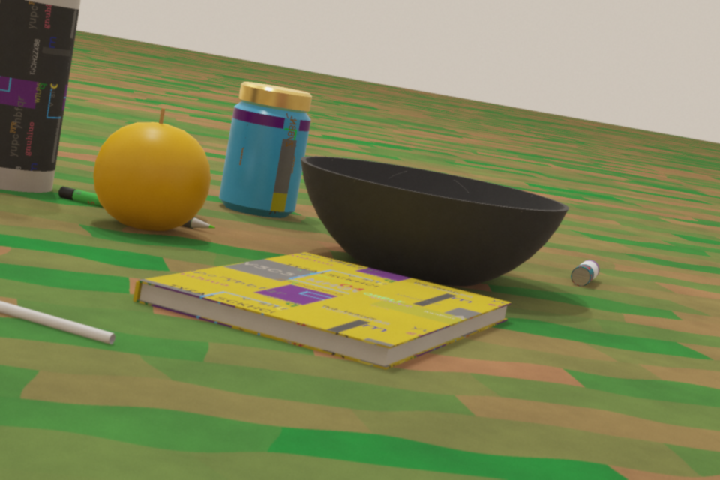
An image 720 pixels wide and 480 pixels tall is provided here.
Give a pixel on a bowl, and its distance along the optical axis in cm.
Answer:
(427,220), 85.5 cm

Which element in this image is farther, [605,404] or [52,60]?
[52,60]

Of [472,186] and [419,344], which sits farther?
[472,186]

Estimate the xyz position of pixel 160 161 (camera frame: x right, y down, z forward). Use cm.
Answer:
(-12.3, -4.8, 87.3)

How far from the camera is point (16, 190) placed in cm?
97.5

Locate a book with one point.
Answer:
[327, 306]

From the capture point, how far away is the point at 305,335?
2.151 ft

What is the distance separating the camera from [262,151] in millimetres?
1060

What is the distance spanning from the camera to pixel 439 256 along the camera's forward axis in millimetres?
873

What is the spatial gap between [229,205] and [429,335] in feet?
1.352

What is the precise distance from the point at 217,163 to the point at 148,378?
861mm

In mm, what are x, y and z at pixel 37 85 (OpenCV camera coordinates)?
(-220, -105, 967)

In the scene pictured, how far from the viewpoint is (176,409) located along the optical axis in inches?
20.25

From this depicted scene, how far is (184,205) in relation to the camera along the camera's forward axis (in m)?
0.886

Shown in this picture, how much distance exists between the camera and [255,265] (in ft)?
2.577

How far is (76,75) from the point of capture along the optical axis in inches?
95.91

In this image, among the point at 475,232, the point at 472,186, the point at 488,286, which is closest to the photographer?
the point at 475,232

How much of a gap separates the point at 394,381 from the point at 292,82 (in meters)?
3.396

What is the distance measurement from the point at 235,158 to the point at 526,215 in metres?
0.284
